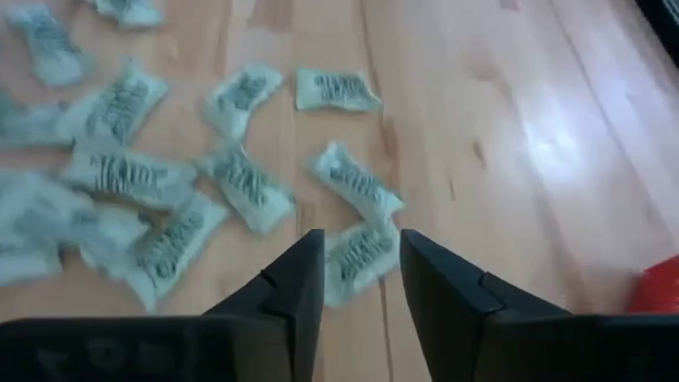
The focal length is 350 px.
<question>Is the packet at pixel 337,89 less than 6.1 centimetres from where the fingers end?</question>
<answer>no</answer>
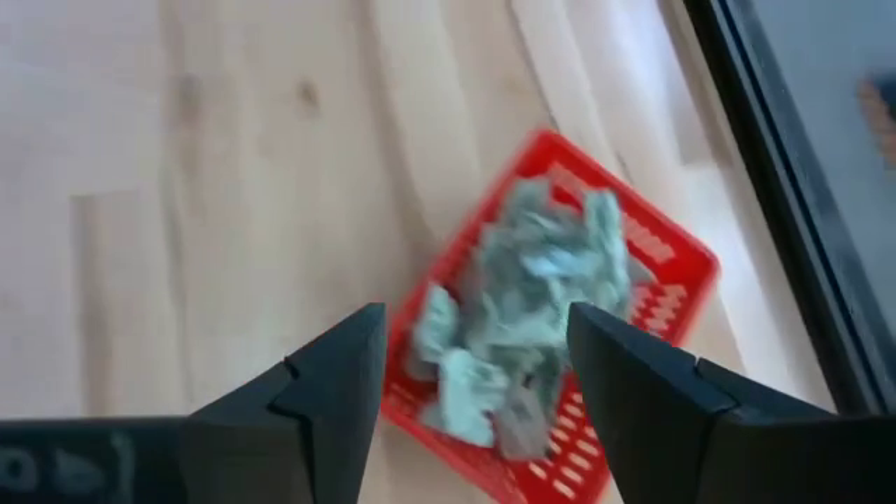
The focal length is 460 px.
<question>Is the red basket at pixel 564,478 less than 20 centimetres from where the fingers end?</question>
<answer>yes</answer>
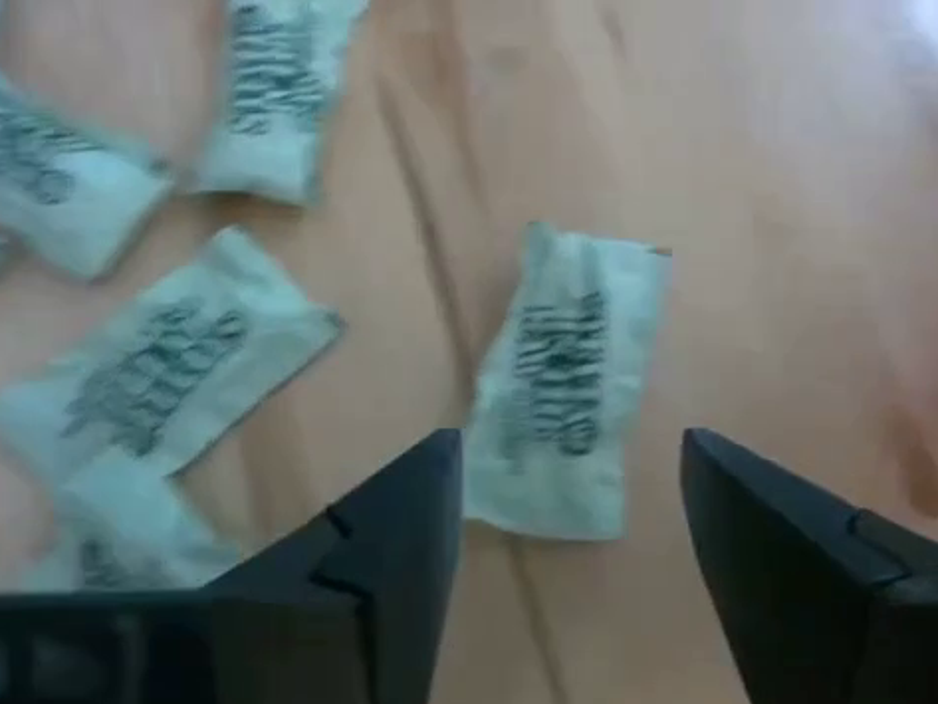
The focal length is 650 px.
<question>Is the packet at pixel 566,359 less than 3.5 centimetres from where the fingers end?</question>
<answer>yes</answer>
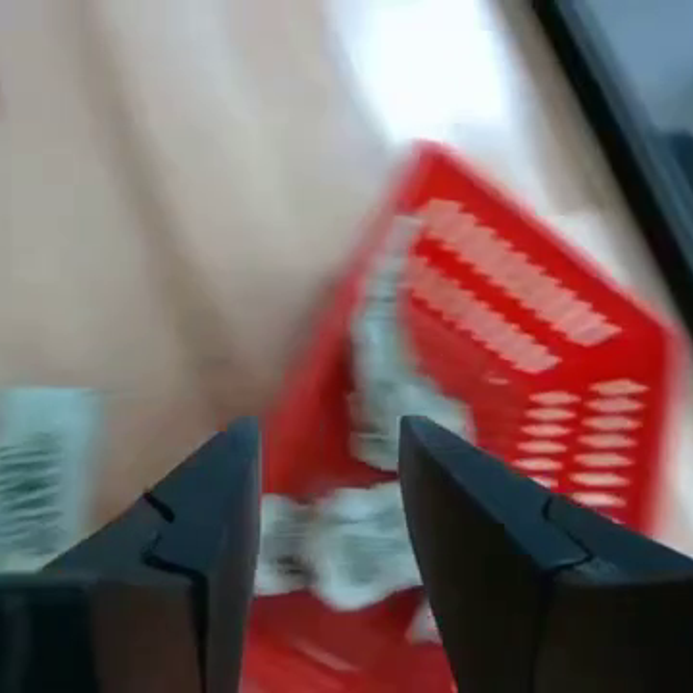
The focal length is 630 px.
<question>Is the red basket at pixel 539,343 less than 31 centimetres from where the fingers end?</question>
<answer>yes</answer>
